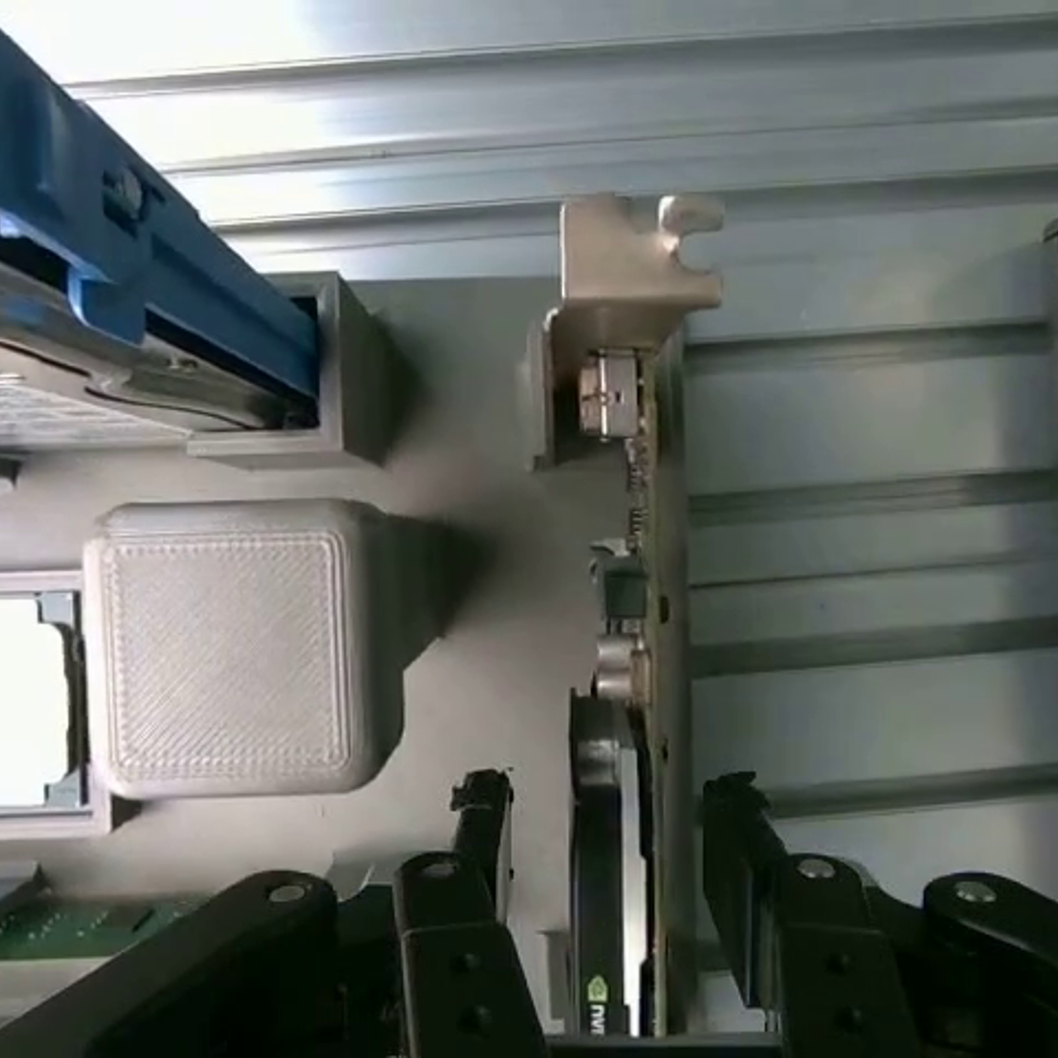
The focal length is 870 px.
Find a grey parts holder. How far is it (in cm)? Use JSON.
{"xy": [256, 629], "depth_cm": 8.2}
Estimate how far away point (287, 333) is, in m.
0.165
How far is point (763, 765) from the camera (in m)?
0.230
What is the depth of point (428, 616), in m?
0.199
